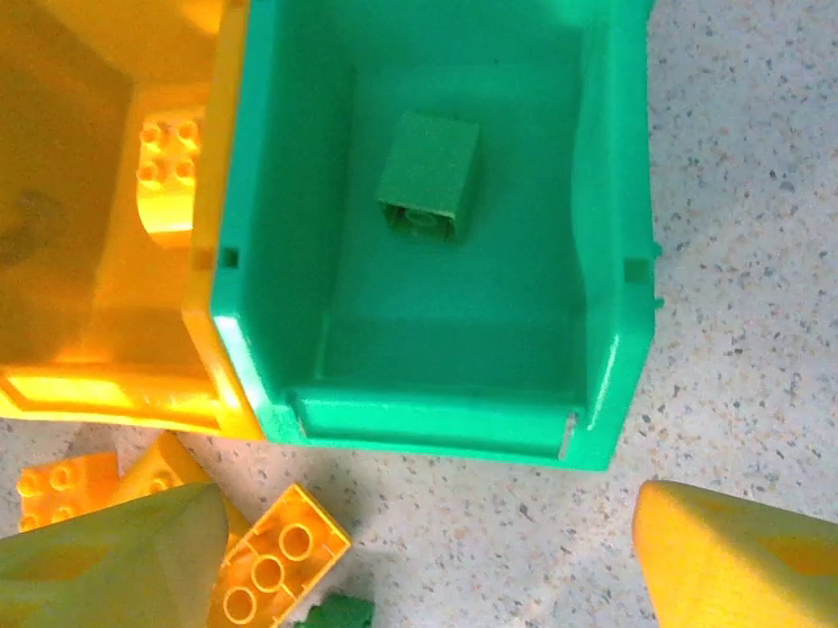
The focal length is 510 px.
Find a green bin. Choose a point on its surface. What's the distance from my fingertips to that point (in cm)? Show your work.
Where the fingertips would meet: at (428, 509), depth ≈ 9.3 cm
Green bin: at (481, 330), depth ≈ 21.0 cm
Forward = object depth - fingertip depth = 21.0 - 9.3 = 11.7 cm
Right of the fingertips ≈ 2.3 cm
Down from the fingertips ≈ -3.0 cm
Distance = √(forward² + right² + down²) = √(11.7² + 2.3² + (-3.0)²) = 12.3 cm
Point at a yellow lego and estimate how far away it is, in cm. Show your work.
Pixel: (295, 543)
Opposite edges: (240, 543), (300, 599)
Apparent span = √((300 - 240)² + (599 - 543)²) = 82 px
Real span ≈ 3.1 cm
Distance from the camera = focal length · real span / apparent span = 510 · 3.1 / 82 = 19.3 cm
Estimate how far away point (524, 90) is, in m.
0.223
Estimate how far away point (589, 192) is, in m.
0.159
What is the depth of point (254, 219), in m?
0.151
